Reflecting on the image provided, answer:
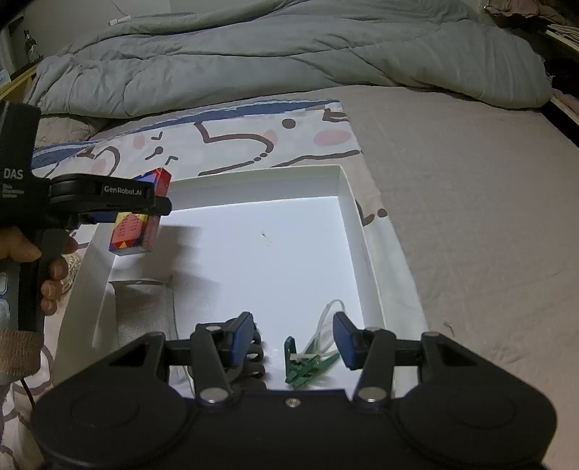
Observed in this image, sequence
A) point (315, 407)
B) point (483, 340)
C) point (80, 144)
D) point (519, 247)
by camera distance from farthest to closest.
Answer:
1. point (80, 144)
2. point (519, 247)
3. point (483, 340)
4. point (315, 407)

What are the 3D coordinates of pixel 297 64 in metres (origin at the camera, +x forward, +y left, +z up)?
(0.552, -0.004, 0.462)

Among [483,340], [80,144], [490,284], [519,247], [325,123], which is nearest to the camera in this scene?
[483,340]

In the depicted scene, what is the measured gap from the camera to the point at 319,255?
296 mm

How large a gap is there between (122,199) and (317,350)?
0.663 ft

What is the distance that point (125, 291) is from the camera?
0.829ft

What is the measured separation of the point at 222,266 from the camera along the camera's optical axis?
11.52 inches

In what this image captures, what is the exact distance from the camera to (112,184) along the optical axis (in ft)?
0.492

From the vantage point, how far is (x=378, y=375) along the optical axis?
64mm

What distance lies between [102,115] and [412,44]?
2.895 feet

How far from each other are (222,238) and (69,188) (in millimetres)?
204

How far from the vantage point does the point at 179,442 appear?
0.040m

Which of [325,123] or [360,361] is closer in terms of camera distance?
[360,361]

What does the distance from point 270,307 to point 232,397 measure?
0.684 feet

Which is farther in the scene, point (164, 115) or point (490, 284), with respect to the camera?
point (164, 115)

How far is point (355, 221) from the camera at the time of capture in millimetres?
273

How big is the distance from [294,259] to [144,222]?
0.533 feet

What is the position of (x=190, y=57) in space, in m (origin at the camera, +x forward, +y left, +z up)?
(0.545, 0.280, 0.520)

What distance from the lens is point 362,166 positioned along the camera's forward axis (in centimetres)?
35.9

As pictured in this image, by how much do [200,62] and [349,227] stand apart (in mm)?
606

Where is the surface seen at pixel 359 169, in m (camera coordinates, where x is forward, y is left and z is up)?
(0.357, -0.089, 0.115)

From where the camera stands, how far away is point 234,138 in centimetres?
44.1

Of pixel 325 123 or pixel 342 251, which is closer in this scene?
pixel 342 251
